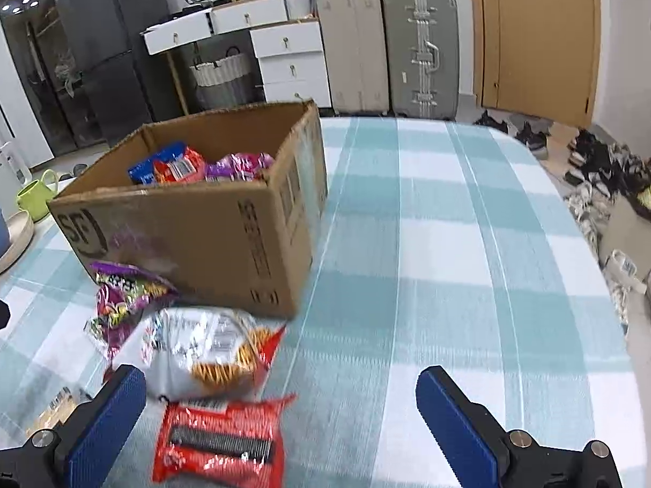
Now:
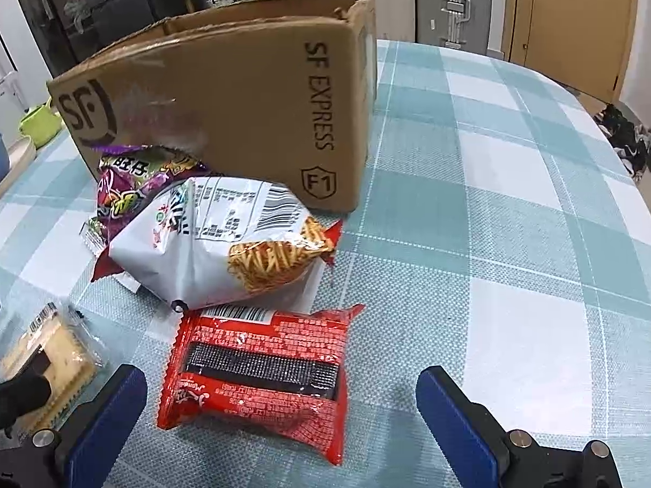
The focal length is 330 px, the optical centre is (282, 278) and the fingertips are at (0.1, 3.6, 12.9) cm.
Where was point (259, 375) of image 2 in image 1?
[218, 447]
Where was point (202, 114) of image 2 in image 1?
[170, 247]
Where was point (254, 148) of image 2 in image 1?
[213, 273]
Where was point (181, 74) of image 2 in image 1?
[151, 217]
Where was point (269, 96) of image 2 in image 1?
[218, 238]
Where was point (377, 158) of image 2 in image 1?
[322, 260]
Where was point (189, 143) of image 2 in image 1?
[163, 266]
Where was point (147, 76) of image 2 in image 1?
[127, 215]
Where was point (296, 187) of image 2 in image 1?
[248, 302]
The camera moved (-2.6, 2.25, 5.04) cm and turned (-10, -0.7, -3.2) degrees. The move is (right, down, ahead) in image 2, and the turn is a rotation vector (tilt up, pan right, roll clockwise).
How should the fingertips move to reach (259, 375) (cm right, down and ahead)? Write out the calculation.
Match in image 1: (218, 447)
Lens distortion: too large to triangulate
Estimated depth ≈ 10.2 cm
Right of the camera = (x - centre x) * depth / focal length = (259 - 282) * 10.2 / 330 = -0.7 cm
Down from the camera = (y - centre y) * depth / focal length = (375 - 278) * 10.2 / 330 = 3.0 cm
From the fingertips = (right, down, depth) - fingertips = (-0.7, 3.0, 10.2) - (0.1, 3.6, 12.9) = (-0.8, -0.6, -2.7) cm
Between the fingers? maybe
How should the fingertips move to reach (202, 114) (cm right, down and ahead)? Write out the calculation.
Match in image 1: (170, 247)
Lens distortion: too large to triangulate
Estimated depth ≈ 14.3 cm
Right of the camera ≈ -3.9 cm
Down from the camera ≈ -7.9 cm
From the fingertips = (right, down, depth) - fingertips = (-3.9, -7.9, 14.3) - (0.1, 3.6, 12.9) = (-4.0, -11.5, 1.4) cm
Between the fingers? no
